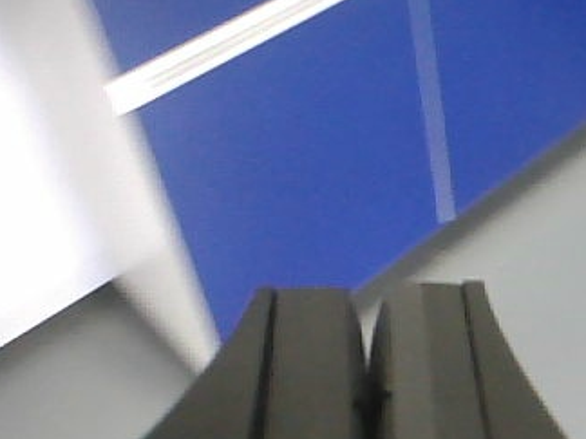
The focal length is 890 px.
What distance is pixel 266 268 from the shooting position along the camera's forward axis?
1074 mm

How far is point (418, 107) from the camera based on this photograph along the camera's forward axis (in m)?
1.108

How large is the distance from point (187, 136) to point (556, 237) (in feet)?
2.044

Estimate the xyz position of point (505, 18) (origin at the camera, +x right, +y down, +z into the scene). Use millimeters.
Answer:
(280, -263, 1133)

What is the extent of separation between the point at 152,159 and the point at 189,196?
67 mm

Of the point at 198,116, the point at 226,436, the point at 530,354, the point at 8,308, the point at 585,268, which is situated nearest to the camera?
the point at 226,436

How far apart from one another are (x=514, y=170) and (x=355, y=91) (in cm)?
37.7

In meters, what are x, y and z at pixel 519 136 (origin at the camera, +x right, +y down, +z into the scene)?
(0.330, -0.119, 1.264)

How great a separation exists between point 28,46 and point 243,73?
0.826 feet

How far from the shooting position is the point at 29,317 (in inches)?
52.88

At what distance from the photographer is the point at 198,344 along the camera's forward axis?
1133 mm

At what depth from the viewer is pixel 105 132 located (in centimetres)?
93.3

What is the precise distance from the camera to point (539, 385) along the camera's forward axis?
1118 mm

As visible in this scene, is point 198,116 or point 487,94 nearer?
point 198,116

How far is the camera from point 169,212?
95.0 cm

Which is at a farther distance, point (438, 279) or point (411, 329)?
point (438, 279)

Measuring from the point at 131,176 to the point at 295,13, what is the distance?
0.800 ft

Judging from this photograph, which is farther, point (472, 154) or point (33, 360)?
point (33, 360)

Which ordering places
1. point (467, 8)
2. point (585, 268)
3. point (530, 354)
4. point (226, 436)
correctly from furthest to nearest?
point (585, 268), point (530, 354), point (467, 8), point (226, 436)

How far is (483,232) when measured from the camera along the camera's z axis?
4.347 feet

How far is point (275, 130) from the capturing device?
986 millimetres

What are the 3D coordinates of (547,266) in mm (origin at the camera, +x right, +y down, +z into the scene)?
(361, 68, 1250)

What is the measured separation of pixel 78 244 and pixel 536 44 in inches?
28.16
